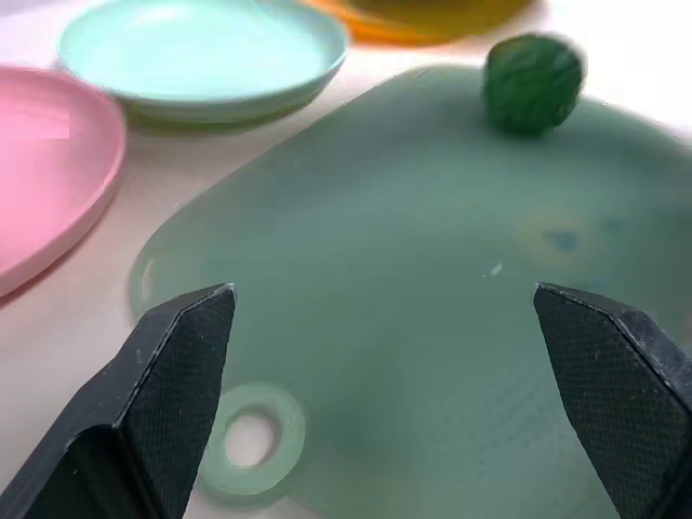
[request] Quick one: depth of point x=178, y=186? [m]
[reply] Approx. 0.220 meters.
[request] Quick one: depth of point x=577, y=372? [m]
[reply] Approx. 0.083 meters.
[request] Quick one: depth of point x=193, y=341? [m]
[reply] Approx. 0.078 meters.
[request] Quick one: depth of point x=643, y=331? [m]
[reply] Approx. 0.070 meters.
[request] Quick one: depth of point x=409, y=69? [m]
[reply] Approx. 0.318 meters.
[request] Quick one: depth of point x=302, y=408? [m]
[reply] Approx. 0.141 meters.
